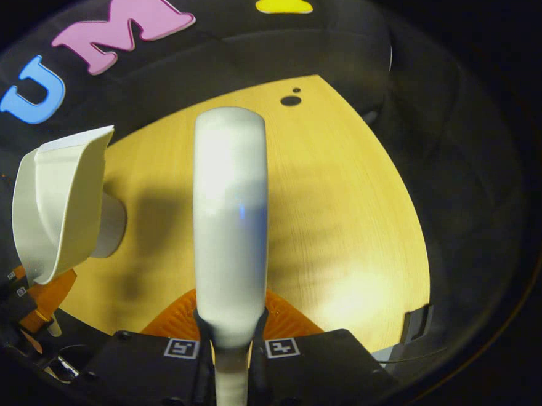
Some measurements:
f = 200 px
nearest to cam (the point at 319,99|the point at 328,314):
The point at 328,314.
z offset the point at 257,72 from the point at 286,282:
19.5 cm.
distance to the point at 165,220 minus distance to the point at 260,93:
-14.5 cm.
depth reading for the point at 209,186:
9.0 cm.
